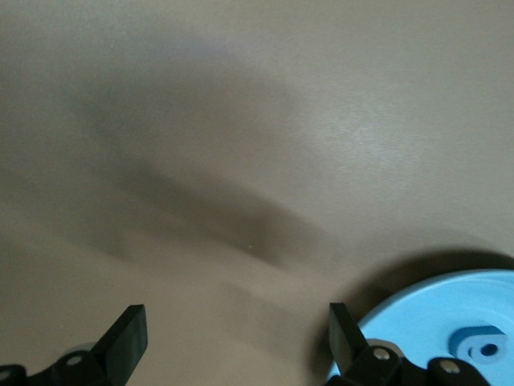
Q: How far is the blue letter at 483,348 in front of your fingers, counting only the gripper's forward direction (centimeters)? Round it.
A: About 4 centimeters, forward only.
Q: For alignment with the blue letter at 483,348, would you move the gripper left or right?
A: Going by the photo, right.
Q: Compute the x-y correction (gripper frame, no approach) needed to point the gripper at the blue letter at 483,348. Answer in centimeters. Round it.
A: It's 17 centimeters to the right and 5 centimeters down.
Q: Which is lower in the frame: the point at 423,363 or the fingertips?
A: In the frame, the point at 423,363 appears lower than the fingertips.
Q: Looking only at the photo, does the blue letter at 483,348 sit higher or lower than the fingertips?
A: The blue letter at 483,348 is lower in the photo.
